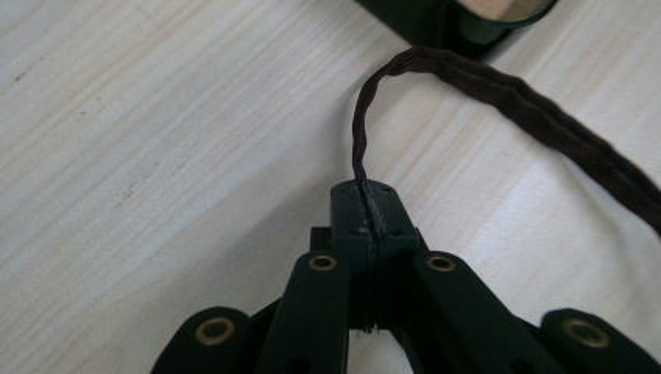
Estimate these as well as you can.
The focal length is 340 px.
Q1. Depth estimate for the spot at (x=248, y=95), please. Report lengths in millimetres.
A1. 122

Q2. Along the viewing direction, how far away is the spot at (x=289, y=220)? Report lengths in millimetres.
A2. 116

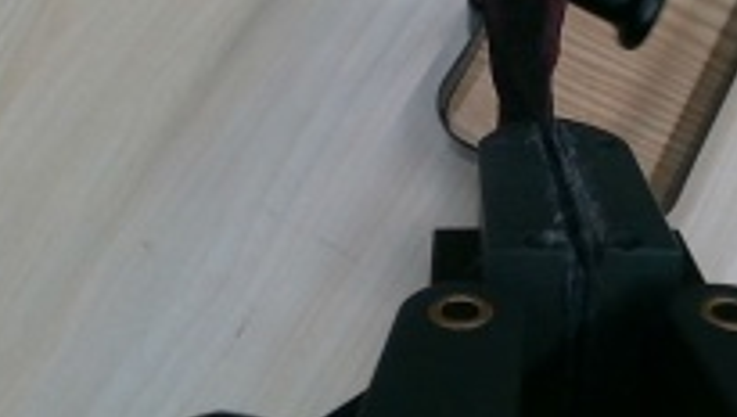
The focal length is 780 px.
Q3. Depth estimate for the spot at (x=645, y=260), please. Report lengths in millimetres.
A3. 78

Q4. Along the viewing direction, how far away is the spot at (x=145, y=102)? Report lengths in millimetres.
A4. 346

